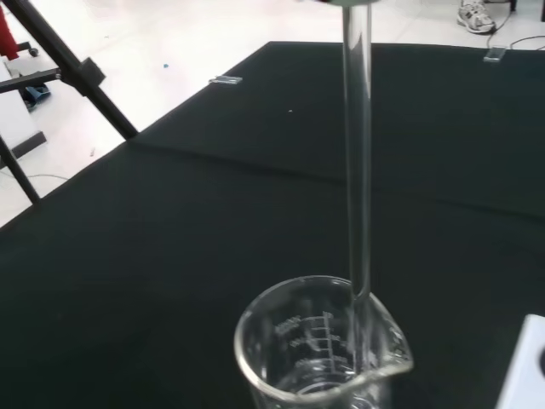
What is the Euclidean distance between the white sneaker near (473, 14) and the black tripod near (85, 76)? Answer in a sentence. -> The actual distance between the white sneaker near (473, 14) and the black tripod near (85, 76) is close to 253.3 centimetres.
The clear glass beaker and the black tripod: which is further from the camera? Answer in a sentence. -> Of the clear glass beaker and the black tripod, the one farther from the camera is the black tripod.
